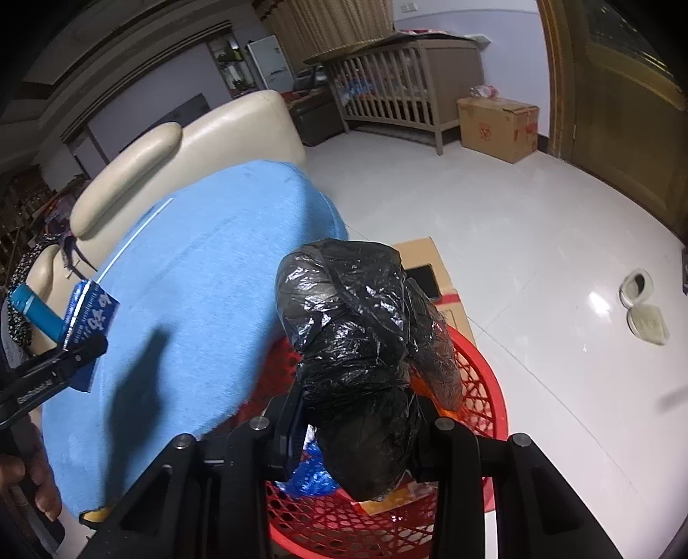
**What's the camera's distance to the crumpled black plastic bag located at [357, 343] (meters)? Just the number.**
0.092

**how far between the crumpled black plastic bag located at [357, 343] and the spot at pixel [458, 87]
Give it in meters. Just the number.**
2.025

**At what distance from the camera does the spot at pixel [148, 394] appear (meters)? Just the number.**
0.211

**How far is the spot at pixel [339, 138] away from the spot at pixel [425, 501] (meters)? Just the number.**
2.780

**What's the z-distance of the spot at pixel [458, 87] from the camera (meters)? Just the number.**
1.244

